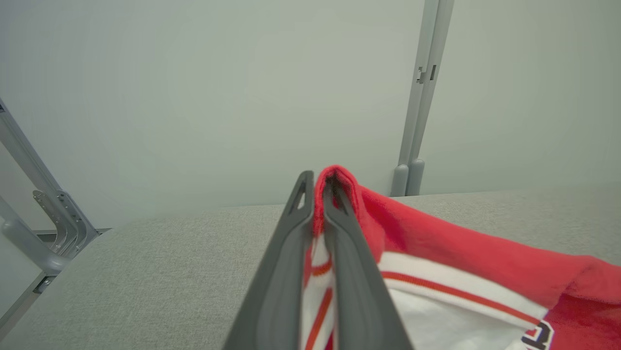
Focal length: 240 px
What's the depth to the spot at (95, 230)?
A: 70 centimeters B: 114 centimeters
A: 70 centimeters
is the spot at (368, 71) nearer to camera compared to the spot at (293, 159)
A: Yes B: No
A: Yes
the depth at the spot at (180, 15)?
A: 381 centimeters B: 185 centimeters C: 43 centimeters D: 89 centimeters
C: 43 centimeters
Quick one: depth of the spot at (503, 22)?
A: 86 centimeters B: 27 centimeters C: 153 centimeters D: 49 centimeters
D: 49 centimeters
which one closer to camera, the spot at (314, 115) or the spot at (341, 226)?
A: the spot at (314, 115) B: the spot at (341, 226)
B: the spot at (341, 226)
